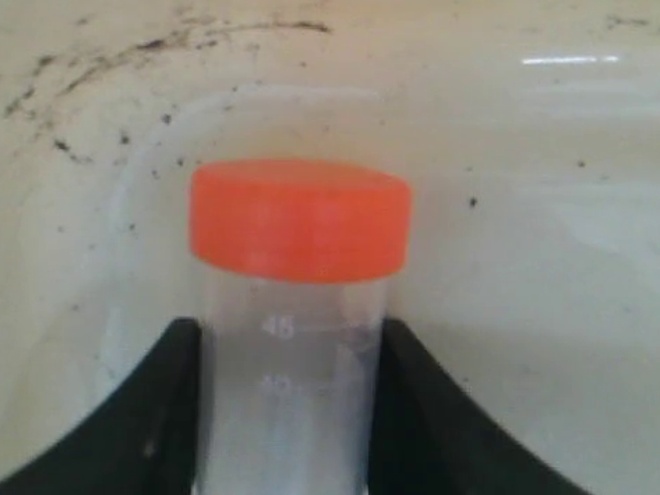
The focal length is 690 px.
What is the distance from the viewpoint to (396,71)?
0.11 m

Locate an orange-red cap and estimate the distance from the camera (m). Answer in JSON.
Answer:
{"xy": [300, 221], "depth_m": 0.088}

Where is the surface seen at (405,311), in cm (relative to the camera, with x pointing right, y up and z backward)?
(1.3, -1.1, -12.1)

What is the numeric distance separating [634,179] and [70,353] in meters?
0.10

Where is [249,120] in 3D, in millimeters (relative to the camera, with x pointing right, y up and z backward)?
(-14, 22, -117)

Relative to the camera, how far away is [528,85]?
11.0 cm

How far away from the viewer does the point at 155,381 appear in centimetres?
8.9

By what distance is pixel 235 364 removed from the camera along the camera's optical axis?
3.88 inches

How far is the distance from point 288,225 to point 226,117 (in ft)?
0.12

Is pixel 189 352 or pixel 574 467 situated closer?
pixel 189 352

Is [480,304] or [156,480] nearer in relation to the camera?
[156,480]

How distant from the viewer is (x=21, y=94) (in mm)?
119

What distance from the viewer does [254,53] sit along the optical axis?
11.4 centimetres

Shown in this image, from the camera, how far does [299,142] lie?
4.61 inches

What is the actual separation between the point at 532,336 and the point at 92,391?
8.1 cm

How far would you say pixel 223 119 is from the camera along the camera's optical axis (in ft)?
0.39

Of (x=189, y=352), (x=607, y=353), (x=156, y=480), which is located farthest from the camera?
(x=607, y=353)

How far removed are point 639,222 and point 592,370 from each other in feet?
0.09
